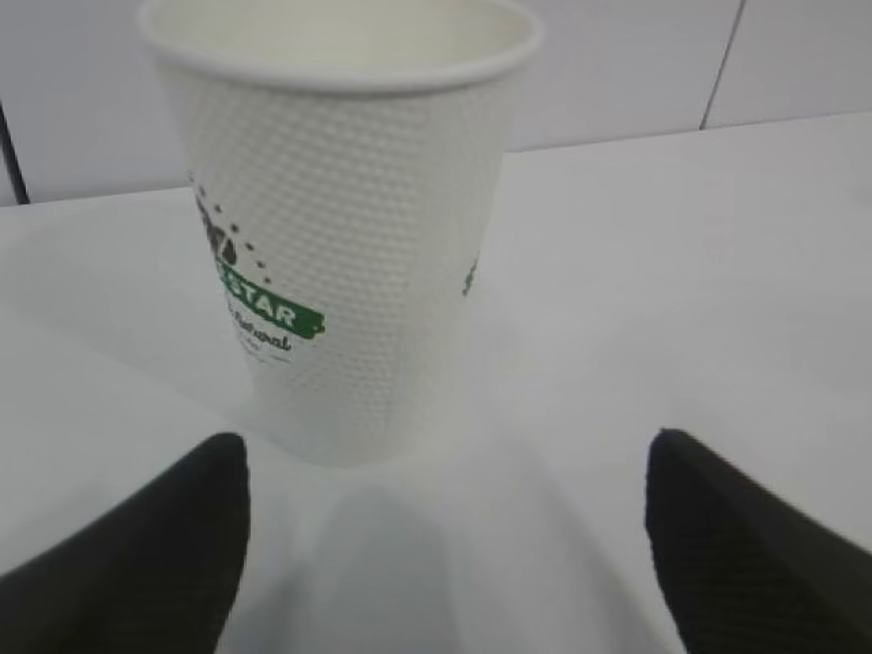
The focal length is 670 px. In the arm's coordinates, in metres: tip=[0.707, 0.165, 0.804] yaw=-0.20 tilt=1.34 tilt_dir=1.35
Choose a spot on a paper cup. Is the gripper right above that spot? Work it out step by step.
Paper cup: at (341, 232)
Going straight down, the gripper lands at: (420, 648)
Gap right in the picture ≈ -0.025 m
Gap up in the picture ≈ 0.039 m
Picture right, in the arm's axes = (cos(yaw), sin(yaw)) = (cos(-0.20), sin(-0.20)) = (0.980, -0.199)
Picture up, in the arm's axes = (-sin(yaw), cos(yaw)) = (0.199, 0.980)
Move = gap right × picture right + gap up × picture up = -0.025 × (0.980, -0.199) + 0.039 × (0.199, 0.980) = (-0.017, 0.043) m
New position = tip + move = (0.707, 0.165) + (-0.017, 0.043) = (0.690, 0.208) m
Length of the move = √((-0.017)² + 0.043²) = 0.046 m
Lined up (within 0.02 m)? 0.046 ≥ 0.02, so no
